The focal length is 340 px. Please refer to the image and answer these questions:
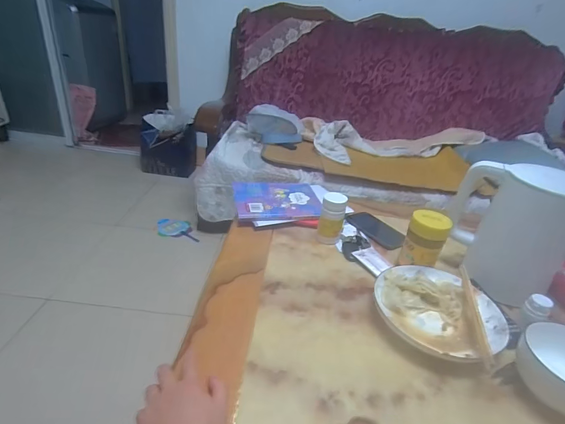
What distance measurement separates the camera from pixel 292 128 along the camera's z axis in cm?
159.6

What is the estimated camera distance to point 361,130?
1825 millimetres

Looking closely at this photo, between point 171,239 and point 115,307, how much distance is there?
34.8cm

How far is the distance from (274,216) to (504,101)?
1570mm

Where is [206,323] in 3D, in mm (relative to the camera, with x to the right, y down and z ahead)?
(-117, 172, 520)

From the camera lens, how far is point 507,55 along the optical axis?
1715mm

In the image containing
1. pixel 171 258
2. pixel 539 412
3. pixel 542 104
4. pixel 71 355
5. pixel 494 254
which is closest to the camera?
pixel 539 412

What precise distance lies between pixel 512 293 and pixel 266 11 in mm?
1606

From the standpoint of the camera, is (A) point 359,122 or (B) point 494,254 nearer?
(B) point 494,254

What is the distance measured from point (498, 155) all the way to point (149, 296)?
5.532ft

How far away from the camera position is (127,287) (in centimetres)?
137.4

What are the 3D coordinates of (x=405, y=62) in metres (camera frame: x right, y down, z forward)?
(0.604, -0.737, 1.710)

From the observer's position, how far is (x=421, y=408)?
441 mm

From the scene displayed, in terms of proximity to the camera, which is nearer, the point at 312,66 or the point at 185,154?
the point at 312,66

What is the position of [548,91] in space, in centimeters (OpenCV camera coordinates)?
(129.2, -58.3, 168.2)

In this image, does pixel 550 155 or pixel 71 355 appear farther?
pixel 550 155

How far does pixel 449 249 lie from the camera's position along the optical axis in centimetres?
78.9

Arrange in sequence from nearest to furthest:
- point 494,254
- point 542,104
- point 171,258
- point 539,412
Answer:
point 539,412
point 494,254
point 171,258
point 542,104

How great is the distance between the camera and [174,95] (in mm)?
2062

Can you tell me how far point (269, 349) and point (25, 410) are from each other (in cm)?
96.6

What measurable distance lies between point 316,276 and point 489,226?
359 millimetres

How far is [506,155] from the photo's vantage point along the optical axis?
1604 millimetres

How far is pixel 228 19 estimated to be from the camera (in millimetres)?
1891
